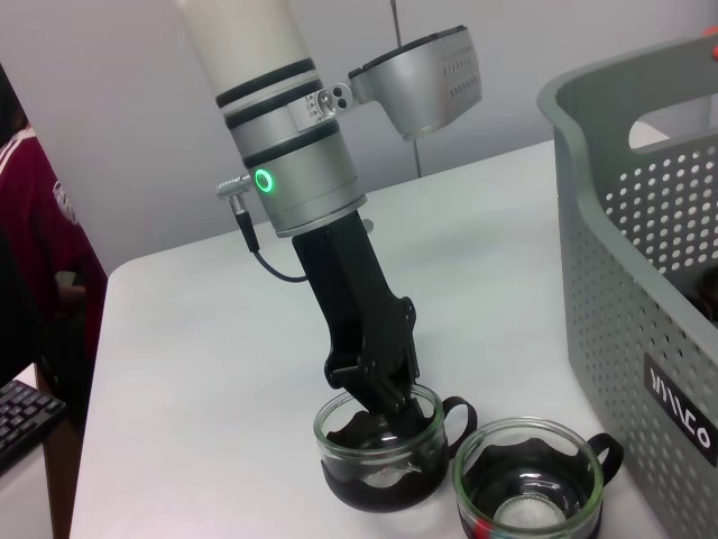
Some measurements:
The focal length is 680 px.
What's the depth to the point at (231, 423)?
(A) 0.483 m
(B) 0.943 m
(A)
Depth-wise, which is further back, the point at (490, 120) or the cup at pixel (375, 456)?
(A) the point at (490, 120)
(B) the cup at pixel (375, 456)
(A)
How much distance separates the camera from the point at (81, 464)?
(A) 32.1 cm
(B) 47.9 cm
(B)
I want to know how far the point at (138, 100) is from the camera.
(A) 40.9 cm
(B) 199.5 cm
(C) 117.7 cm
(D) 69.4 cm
(D)
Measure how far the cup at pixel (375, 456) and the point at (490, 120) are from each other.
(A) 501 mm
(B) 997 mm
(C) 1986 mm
(A)
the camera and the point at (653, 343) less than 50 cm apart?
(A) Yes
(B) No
(A)
